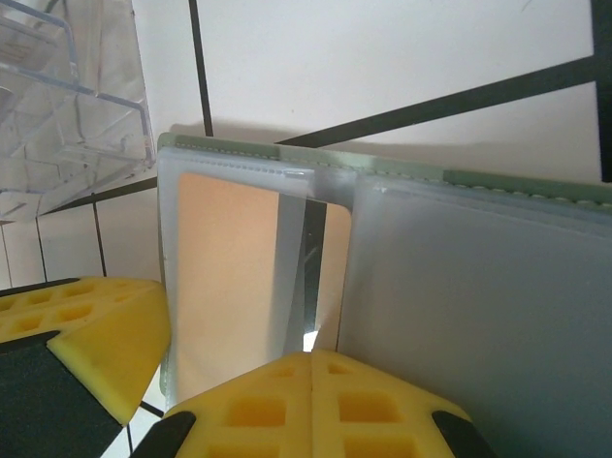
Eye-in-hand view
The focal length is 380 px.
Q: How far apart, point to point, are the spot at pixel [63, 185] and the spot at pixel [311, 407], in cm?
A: Straight line: 20.6 cm.
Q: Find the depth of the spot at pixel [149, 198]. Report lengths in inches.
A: It's roughly 5.9 in from the lens.
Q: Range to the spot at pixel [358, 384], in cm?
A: 7.2 cm or so.
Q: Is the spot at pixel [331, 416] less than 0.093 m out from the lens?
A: Yes
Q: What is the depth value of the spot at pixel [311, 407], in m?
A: Estimated at 0.065 m.
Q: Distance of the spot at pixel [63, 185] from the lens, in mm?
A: 210 mm from the camera.
